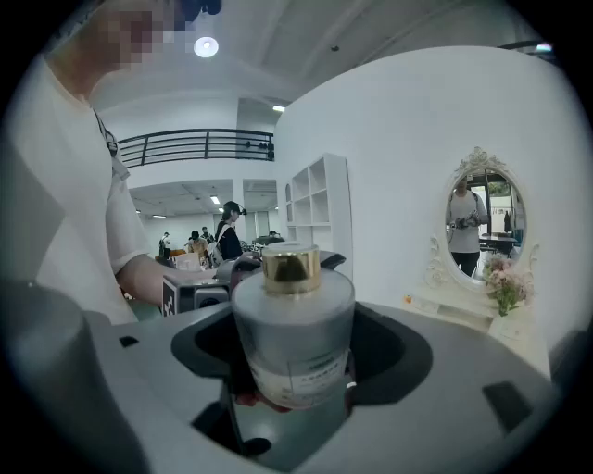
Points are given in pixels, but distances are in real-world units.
The spot at pixel x=422, y=191 and the spot at pixel x=371, y=233 are 56.0 cm apart.
The distance from the camera to the spot at pixel x=422, y=191 is 71.0 cm.
The camera's distance to the spot at pixel x=269, y=279 comes out to 6.6 cm.
The spot at pixel x=313, y=270 lies at roughly 6.6 cm from the camera.
Looking through the camera, the spot at pixel x=261, y=174 is about 375.3 cm away.
The straight-line distance between the spot at pixel x=269, y=279 and the spot at pixel x=313, y=270 is 2.2 cm.
The spot at pixel x=261, y=174 lies at a distance from the spot at pixel x=381, y=220 of about 357.3 cm.
For the spot at pixel x=249, y=168 versus the spot at pixel x=371, y=233, closer to the camera is the spot at pixel x=371, y=233.
